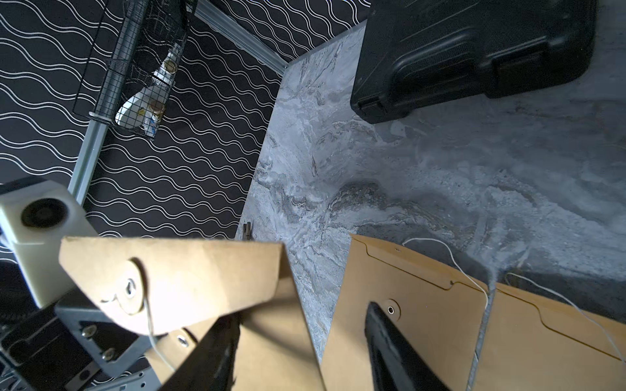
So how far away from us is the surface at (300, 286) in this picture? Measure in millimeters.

419 mm

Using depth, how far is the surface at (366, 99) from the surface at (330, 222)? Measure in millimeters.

201 mm

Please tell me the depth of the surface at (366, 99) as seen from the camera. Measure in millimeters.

319 mm

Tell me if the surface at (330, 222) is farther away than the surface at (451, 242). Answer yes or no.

yes

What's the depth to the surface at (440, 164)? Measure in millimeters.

279 mm

